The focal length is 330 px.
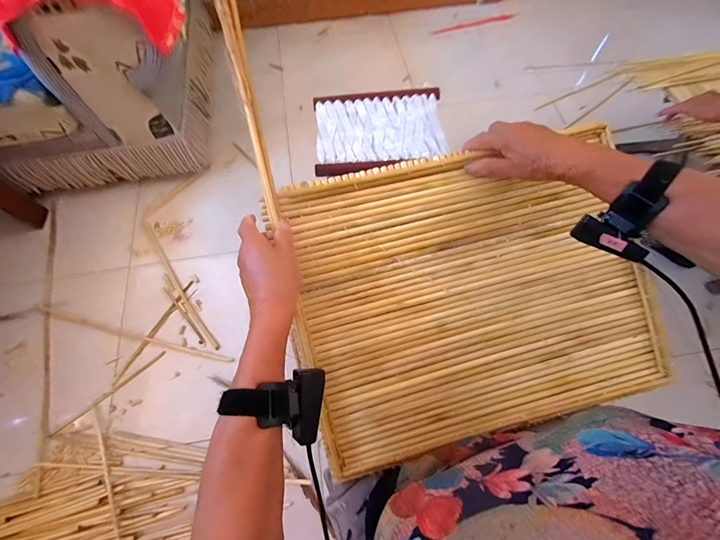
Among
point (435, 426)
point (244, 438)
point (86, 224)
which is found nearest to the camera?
point (244, 438)

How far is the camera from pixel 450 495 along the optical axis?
23.8 centimetres

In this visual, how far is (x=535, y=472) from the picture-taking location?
0.768 ft

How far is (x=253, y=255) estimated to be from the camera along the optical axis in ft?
1.118

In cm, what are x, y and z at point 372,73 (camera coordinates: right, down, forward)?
(5.0, -76.4, 128.2)

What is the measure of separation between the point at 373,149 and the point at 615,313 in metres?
0.544

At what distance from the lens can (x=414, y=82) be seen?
4.021 feet

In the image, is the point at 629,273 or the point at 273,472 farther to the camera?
the point at 629,273

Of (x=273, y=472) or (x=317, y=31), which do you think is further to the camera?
(x=317, y=31)

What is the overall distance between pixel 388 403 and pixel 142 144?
94.7 centimetres

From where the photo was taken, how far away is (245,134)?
1.130 meters

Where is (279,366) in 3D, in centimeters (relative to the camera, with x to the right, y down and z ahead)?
(-7.4, 8.9, 30.4)

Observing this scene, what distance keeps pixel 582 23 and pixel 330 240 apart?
1.653m

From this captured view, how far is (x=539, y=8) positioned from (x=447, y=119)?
0.603m

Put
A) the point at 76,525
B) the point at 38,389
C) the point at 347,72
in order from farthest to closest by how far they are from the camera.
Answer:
the point at 347,72 > the point at 38,389 > the point at 76,525

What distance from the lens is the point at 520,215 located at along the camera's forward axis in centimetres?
43.2

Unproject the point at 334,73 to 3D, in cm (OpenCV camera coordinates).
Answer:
(-9.8, -76.5, 128.3)

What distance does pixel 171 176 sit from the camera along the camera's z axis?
103.0 centimetres

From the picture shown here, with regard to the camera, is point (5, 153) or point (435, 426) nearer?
point (435, 426)

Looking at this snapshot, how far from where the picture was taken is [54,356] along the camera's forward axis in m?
0.833

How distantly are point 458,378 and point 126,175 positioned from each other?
3.576 feet

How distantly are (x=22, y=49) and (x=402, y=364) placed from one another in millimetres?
930

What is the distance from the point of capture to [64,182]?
95.6 cm
